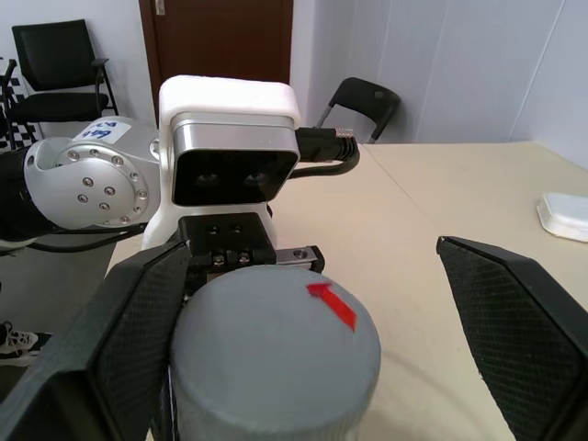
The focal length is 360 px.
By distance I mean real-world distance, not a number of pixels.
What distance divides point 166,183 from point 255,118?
48 mm

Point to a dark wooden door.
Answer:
[216,41]

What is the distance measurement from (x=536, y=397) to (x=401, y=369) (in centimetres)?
24.9

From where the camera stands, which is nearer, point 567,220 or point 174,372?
point 174,372

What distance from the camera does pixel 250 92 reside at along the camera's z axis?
0.12m

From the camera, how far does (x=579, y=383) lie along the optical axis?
0.06 metres

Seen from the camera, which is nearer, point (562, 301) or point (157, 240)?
point (562, 301)

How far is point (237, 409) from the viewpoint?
6.6 centimetres

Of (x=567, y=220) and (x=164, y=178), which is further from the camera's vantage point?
(x=567, y=220)

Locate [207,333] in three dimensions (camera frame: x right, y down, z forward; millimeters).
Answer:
(-18, 27, 81)

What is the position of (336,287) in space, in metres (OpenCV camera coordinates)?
(0.013, 0.019, 0.093)

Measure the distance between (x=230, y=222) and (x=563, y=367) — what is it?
122 millimetres

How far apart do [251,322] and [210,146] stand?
5.6cm

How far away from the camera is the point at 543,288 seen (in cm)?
6.7

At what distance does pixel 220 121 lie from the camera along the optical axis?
115mm

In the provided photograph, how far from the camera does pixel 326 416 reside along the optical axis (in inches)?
2.60

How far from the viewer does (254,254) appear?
0.482 ft

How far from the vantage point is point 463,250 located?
0.09 metres
